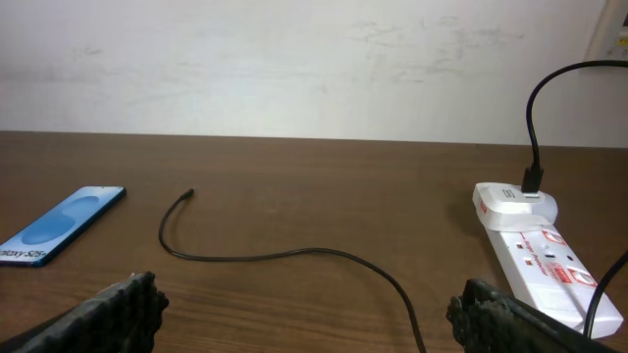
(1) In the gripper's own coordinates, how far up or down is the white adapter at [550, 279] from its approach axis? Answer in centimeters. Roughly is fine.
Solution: Move 13 cm down.
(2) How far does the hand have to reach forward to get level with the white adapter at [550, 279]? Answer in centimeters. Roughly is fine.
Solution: Roughly 14 cm ahead of the tips.
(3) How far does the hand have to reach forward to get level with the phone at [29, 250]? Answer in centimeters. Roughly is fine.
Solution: Roughly 22 cm ahead of the tips.
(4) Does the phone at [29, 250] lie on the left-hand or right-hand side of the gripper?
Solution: My answer: left.
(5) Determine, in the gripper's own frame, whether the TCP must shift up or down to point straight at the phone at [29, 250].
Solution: It's down.
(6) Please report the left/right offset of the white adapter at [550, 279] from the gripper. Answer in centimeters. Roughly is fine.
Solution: That's 21 cm to the right.
